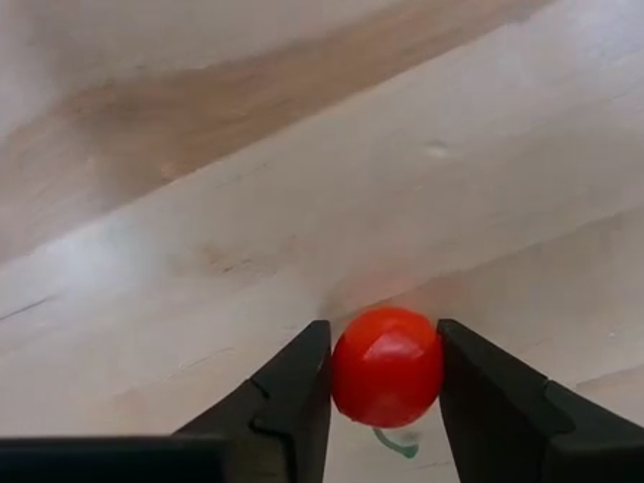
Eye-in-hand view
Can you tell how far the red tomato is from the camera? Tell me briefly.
About 9.4 cm.

